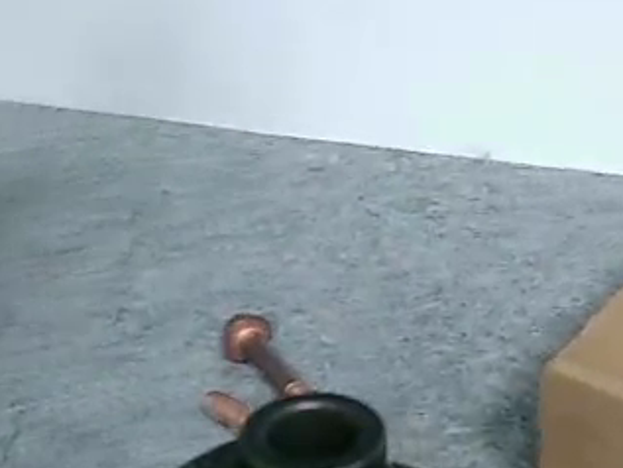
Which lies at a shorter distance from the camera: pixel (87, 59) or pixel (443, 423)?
pixel (443, 423)
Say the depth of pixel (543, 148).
~18.3 inches
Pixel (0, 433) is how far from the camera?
~12.6 inches
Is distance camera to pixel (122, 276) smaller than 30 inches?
yes
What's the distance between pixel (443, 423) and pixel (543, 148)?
~8.4 inches
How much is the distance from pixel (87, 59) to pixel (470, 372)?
~14.6 inches
